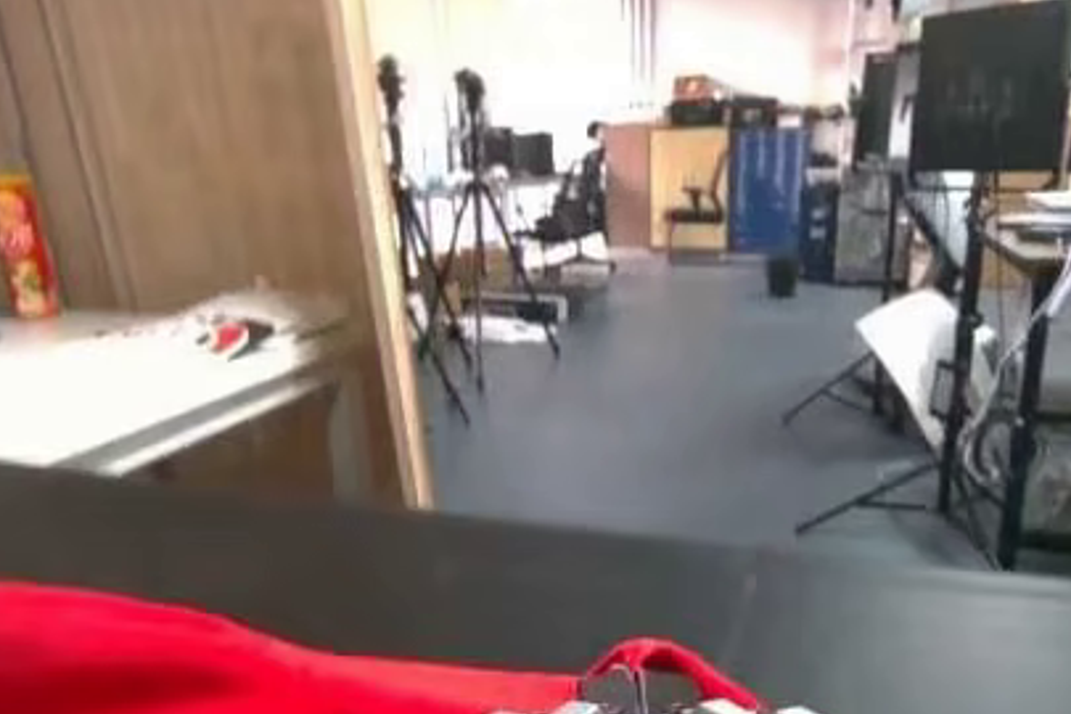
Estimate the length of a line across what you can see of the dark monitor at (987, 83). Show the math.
True span ≈ 30.9 cm
Edge pixels: (918, 79), (1066, 89)
Span in the image = √((1066 - 918)² + (89 - 79)²) = 148 px
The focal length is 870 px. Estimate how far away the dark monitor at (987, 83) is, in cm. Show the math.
Depth = focal length · true span / span in the image = 870 · 30.9 / 148 = 181.6 cm
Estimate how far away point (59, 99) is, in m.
1.39
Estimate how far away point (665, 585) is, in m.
0.46
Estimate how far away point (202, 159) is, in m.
1.40
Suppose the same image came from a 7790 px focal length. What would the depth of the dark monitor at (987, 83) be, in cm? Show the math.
Depth = focal length · true span / span in the image = 7790 · 30.9 / 148 = 1626.4 cm
